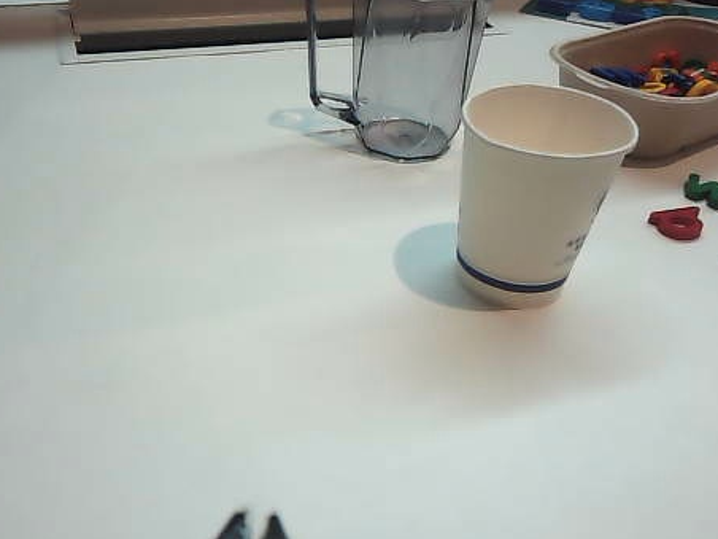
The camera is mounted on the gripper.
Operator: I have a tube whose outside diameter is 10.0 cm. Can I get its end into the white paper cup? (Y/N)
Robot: N
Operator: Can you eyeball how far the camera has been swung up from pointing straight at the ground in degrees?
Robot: Approx. 54°
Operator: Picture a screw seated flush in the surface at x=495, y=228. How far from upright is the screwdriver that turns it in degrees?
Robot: Approx. 83°
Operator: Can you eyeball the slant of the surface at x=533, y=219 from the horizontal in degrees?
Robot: Approx. 83°
